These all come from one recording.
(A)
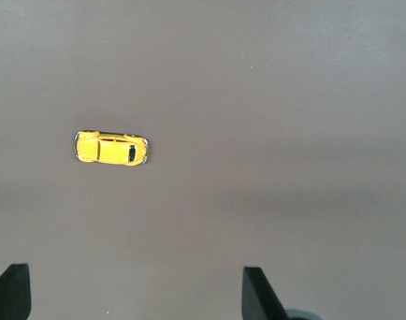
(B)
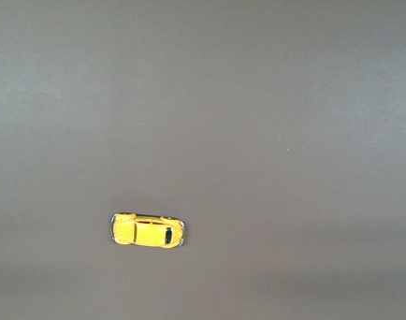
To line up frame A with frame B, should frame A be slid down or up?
down
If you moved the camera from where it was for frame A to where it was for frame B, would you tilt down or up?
up
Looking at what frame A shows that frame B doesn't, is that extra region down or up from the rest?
down
